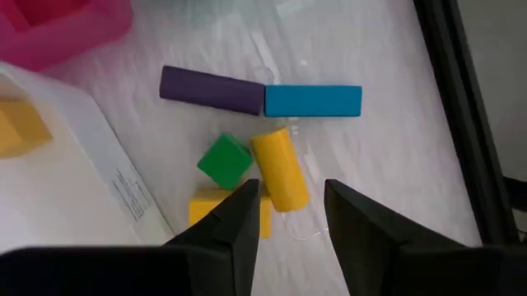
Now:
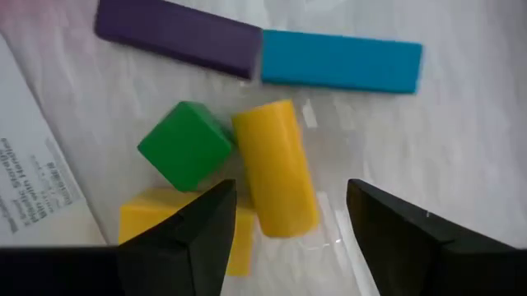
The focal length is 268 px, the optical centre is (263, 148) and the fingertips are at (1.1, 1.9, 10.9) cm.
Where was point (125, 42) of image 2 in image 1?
[179, 99]
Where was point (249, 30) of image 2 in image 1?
[257, 87]
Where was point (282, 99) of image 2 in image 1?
[280, 127]
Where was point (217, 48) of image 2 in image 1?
[238, 99]
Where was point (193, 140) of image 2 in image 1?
[231, 158]
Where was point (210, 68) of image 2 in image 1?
[233, 111]
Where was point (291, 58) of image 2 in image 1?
[284, 101]
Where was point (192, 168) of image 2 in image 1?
[231, 175]
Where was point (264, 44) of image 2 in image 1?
[267, 94]
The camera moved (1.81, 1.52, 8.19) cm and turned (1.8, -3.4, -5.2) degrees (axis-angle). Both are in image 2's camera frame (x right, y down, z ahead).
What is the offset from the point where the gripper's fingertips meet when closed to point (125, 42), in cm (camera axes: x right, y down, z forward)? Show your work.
In image 1: (179, 99)
Lens distortion: small
With the camera's turn undone = (179, 99) rotated by (-1.8, 3.4, 5.2) degrees = (201, 102)
Disparity in x = 201 - 125 = 76 px
Pixels from centre = 201 - 263 = -62 px
Depth = (focal length × move right - pixels from centre × move ahead) / disparity = (268 × 1.81 - (-62) × 8.19) / 76 = (485.08 - (-507.78)) / 76 = 992.86 / 76 = 13.1 cm
Right of the camera = (x - centre x) × depth / focal length = (125 - 263) × 13.1 / 268 = -6.7 cm
Down from the camera = (y - centre y) × depth / focal length = (42 - 148) × 13.1 / 268 = -5.2 cm
Offset = (right, down, depth) - fingertips = (-6.7, -5.2, 13.1) - (1.1, 1.9, 10.9) = (-7.8, -7.1, 2.2) cm
Between the fingers? no
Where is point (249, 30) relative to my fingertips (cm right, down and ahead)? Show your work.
In image 1: (257, 87)
Lens distortion: small
With the camera's turn undone = (257, 87) rotated by (-1.8, 3.4, 5.2) degrees = (278, 96)
Disparity in y = 96 - 30 = 66 px
Pixels from centre = 96 - 148 = -52 px
Depth = (focal length × move down - pixels from centre × move ahead) / disparity = (268 × 1.52 - (-52) × 8.19) / 66 = (407.36 - (-425.88)) / 66 = 833.24 / 66 = 12.6 cm
Right of the camera = (x - centre x) × depth / focal length = (249 - 263) × 12.6 / 268 = -0.7 cm
Down from the camera = (y - centre y) × depth / focal length = (30 - 148) × 12.6 / 268 = -5.5 cm
Offset = (right, down, depth) - fingertips = (-0.7, -5.5, 12.6) - (1.1, 1.9, 10.9) = (-1.8, -7.4, 1.7) cm
Between the fingers? no
